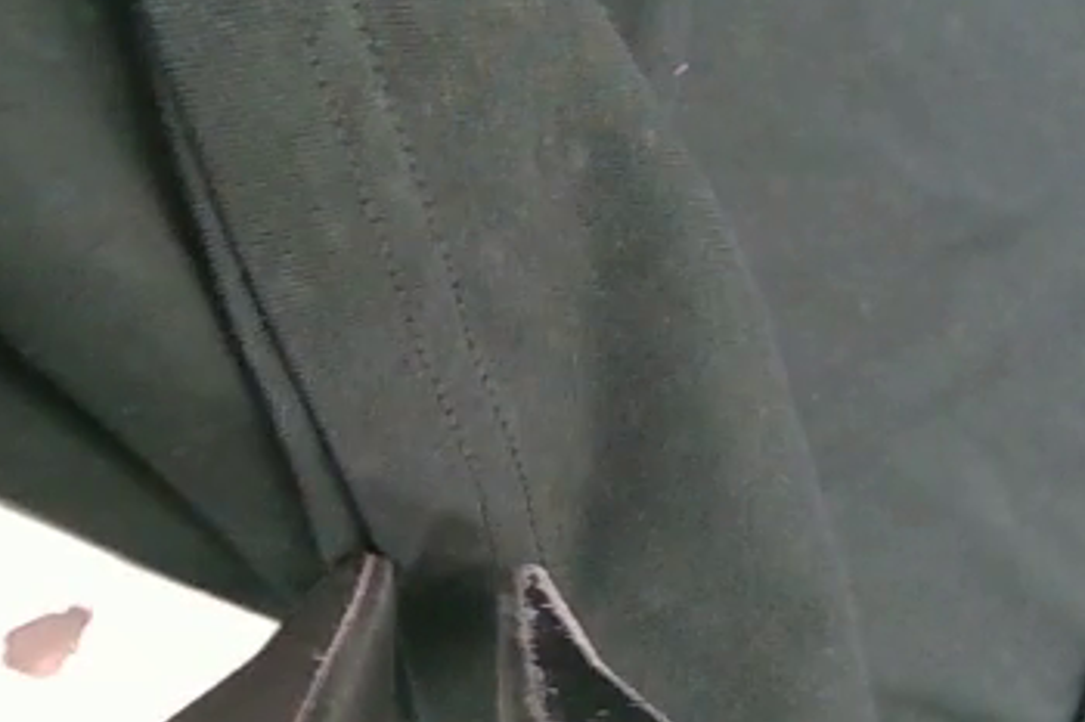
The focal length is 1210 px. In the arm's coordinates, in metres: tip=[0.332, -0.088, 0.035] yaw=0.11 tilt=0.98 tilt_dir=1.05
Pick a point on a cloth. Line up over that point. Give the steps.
Cloth: at (714, 131)
Spot straight below the gripper: (320, 547)
Error right in the picture: about 0.083 m
Error up in the picture: about 0.063 m
Picture right, in the arm's axes = (cos(yaw), sin(yaw)) = (cos(0.11), sin(0.11)) = (0.994, 0.110)
Picture up, in the arm's axes = (-sin(yaw), cos(yaw)) = (-0.110, 0.994)
Move = error right * picture right + error up * picture up = 0.083 * (0.994, 0.110) + 0.063 * (-0.110, 0.994) = (0.076, 0.072) m
Goal = tip + move = (0.332, -0.088) + (0.076, 0.072) = (0.408, -0.016) m
Distance to move = sqrt(0.076^2 + 0.072^2) = 0.105 m
Lined up to begin with (within 0.02 m)? 0.105 >= 0.02, so no
